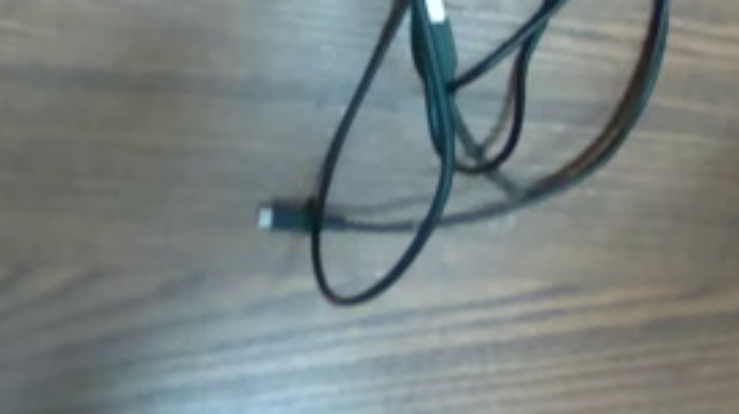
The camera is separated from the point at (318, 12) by 0.401 m.
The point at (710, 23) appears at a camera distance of 0.425 m.
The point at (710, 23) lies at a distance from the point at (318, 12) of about 0.194 m.
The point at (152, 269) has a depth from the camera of 0.414 m.
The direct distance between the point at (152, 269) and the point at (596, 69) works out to 0.232 m.
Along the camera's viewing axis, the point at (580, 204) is 0.435 m out.
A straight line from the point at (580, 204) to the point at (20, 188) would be 0.264 m long.
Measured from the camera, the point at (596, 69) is 0.422 m away.
